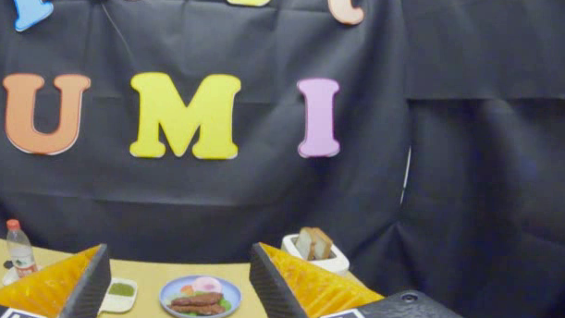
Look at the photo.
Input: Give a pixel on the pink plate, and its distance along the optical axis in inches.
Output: I can't tell, because I don't see any pink plate.
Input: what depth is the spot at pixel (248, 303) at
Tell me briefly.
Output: Approximately 26.8 inches.
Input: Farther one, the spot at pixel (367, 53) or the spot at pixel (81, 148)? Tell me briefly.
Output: The spot at pixel (367, 53), I'd say.
